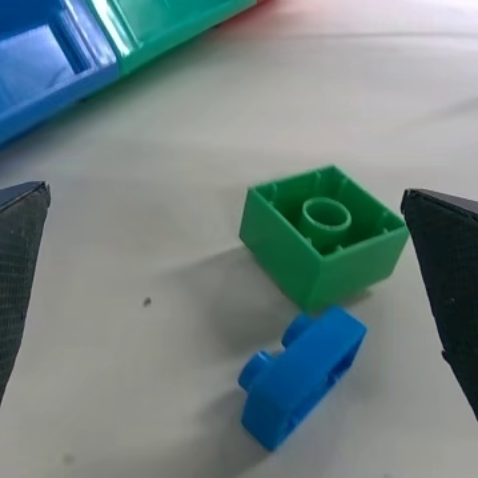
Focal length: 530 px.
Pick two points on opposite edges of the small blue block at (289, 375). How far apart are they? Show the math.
Physical size ≈ 3.6 cm
Endpoints: (244, 426), (346, 312)
Size in pixels = √((346 − 244)² + (426 − 312)²) = 153 px
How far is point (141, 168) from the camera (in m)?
0.196
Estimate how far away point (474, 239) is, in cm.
8.0
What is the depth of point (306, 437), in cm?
11.8
